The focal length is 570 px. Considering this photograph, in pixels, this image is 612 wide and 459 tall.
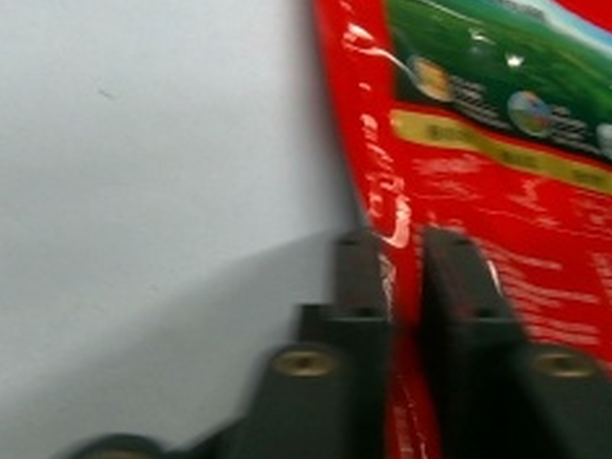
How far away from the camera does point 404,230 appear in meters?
0.11

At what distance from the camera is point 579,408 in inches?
2.38

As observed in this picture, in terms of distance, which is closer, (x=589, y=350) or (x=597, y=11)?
(x=589, y=350)

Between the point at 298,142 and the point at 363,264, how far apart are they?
0.05 metres

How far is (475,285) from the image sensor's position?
0.270 feet

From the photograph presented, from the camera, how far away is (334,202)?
0.391 feet

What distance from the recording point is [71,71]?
11.3cm

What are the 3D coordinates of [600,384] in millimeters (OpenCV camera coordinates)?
(35, 18, 64)

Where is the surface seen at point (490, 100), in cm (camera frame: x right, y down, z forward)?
(5.0, -3.5, 15.1)

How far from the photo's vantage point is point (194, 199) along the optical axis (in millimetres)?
113

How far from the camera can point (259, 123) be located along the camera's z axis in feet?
0.41

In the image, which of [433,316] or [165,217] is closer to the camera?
[433,316]

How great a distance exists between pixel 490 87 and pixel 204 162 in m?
0.08

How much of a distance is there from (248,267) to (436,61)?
74 mm

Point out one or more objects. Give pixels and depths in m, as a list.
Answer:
- pouch (574, 191): 0.152 m

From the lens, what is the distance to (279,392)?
6.4cm

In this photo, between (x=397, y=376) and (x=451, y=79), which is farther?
(x=451, y=79)

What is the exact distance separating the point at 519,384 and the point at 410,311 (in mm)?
32
